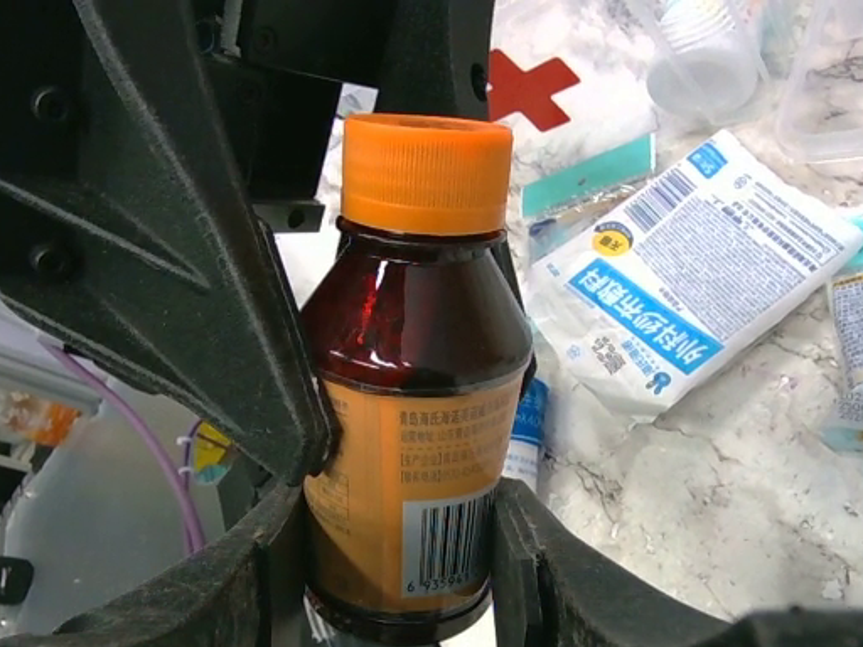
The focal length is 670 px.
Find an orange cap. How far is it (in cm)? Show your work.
Location: (423, 176)
Opposite edges: (343, 170), (508, 181)
Span in the image = sqrt((508 - 343)**2 + (181 - 170)**2) = 165 px
True span ~ 2.6 cm
Depth = focal length * true span / span in the image = 670 * 2.6 / 165 = 10.6 cm
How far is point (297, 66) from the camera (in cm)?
15.6
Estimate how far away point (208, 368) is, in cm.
11.5
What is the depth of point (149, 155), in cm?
10.7
